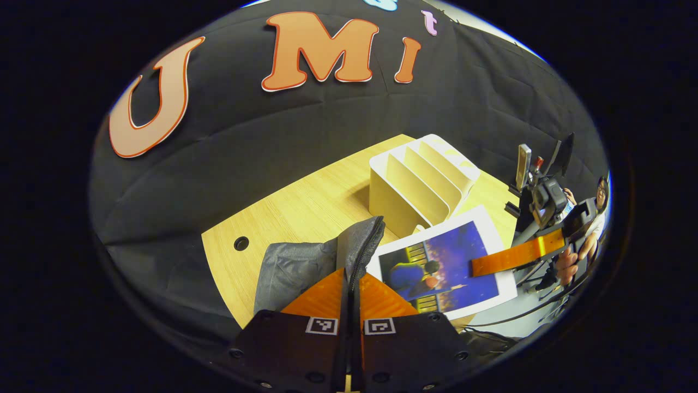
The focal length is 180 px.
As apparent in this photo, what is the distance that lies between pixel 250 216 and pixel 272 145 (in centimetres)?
28.6

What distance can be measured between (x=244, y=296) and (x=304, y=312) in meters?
0.422

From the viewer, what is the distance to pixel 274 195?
60.2 centimetres

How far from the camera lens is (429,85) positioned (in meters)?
0.667

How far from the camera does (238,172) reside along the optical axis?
1.438ft

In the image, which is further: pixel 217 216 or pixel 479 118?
pixel 479 118

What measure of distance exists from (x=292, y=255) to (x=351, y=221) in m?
0.208

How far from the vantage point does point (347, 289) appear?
0.104 meters

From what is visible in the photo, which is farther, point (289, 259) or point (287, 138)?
point (287, 138)

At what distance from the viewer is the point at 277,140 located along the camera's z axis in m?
0.454

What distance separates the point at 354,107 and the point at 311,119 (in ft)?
0.583

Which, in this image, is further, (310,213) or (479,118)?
(479,118)

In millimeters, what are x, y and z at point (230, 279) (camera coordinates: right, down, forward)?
(-336, 252, 370)

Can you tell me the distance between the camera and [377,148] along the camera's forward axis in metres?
0.795

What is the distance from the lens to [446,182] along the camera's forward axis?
1.409 feet

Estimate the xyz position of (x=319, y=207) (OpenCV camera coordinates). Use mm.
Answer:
(-92, 18, 563)

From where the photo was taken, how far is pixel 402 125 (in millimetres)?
823
